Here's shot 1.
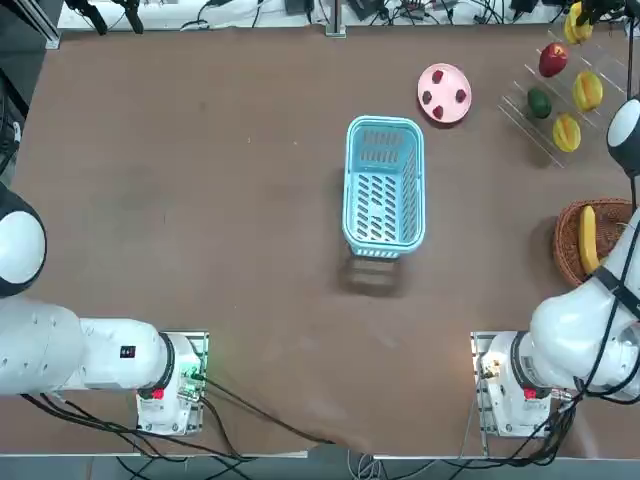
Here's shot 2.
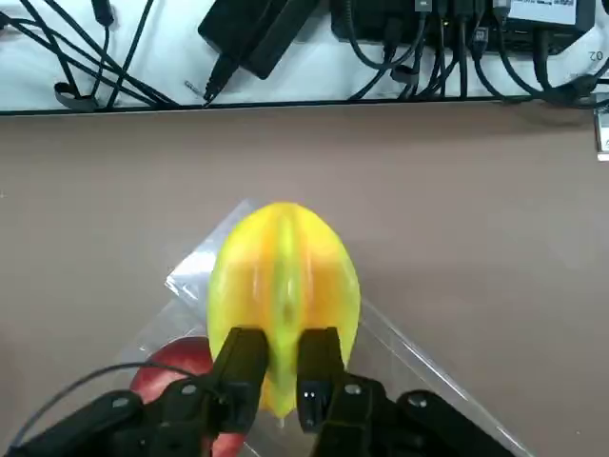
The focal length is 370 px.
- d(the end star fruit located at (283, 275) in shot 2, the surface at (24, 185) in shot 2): 35.8 cm
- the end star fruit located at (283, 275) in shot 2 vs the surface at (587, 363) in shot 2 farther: the surface at (587, 363) in shot 2
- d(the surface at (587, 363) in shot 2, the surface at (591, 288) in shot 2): 7.6 cm
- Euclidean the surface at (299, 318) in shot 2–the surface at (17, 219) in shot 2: 36.5 cm
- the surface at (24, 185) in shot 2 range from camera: 36.7 cm
